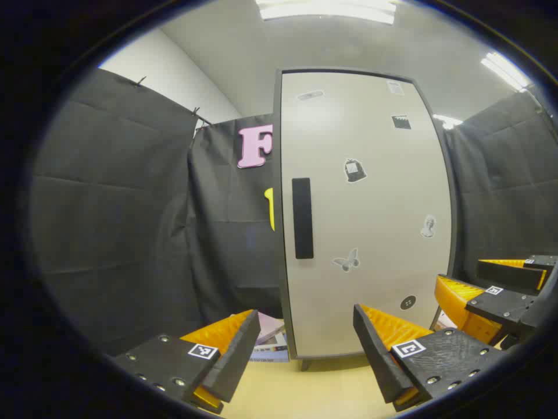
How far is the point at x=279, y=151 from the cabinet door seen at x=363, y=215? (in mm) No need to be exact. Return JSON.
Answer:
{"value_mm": 224}
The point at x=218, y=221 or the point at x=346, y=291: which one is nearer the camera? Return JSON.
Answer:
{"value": "point at x=346, y=291"}
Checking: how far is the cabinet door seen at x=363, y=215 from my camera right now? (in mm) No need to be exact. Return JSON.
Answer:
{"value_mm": 329}
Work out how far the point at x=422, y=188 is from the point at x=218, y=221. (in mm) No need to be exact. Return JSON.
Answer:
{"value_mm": 1029}
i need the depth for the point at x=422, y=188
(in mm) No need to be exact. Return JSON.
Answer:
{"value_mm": 312}
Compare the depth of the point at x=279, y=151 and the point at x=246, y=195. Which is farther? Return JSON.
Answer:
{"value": "point at x=246, y=195"}
